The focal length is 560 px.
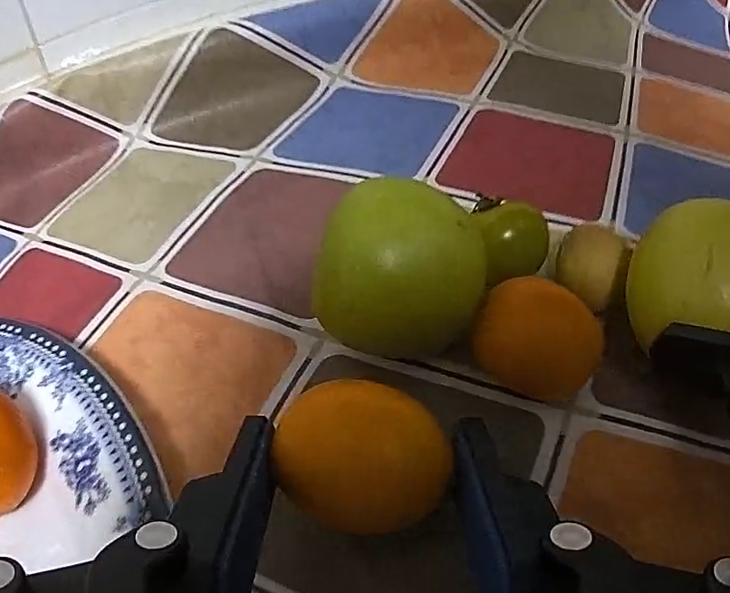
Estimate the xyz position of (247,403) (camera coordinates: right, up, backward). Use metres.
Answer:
(-0.034, -0.031, -0.155)

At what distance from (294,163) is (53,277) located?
113mm

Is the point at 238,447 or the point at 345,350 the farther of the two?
the point at 345,350

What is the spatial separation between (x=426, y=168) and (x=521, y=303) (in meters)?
0.103

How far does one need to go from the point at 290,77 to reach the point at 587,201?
16.1 cm

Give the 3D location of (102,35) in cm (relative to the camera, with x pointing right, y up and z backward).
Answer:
(-13.8, 13.7, -24.7)

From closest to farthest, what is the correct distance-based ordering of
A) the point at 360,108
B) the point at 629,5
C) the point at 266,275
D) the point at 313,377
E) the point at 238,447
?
the point at 238,447 → the point at 313,377 → the point at 266,275 → the point at 360,108 → the point at 629,5

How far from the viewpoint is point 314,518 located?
0.112 metres

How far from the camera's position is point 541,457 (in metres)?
0.136

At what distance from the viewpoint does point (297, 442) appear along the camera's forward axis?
4.30 inches

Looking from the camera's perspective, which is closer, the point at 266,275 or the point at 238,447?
the point at 238,447

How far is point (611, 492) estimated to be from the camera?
12.7 cm

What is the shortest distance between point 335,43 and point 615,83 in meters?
0.153

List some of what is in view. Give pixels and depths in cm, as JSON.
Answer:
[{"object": "orange", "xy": [362, 457], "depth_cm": 10.6}, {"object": "tiled counter", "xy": [369, 157], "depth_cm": 23.1}]

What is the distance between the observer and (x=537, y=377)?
13.5 centimetres

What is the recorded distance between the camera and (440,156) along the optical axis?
22.8 centimetres

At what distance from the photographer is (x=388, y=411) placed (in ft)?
0.364

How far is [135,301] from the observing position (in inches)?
7.33
